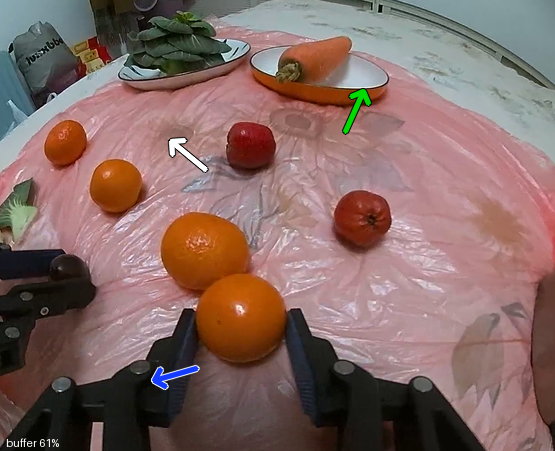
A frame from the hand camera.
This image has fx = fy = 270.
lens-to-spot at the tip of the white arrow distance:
20.4 centimetres
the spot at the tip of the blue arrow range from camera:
6.5 centimetres
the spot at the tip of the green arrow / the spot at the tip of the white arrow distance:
19.6 centimetres
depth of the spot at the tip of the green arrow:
24.9 centimetres
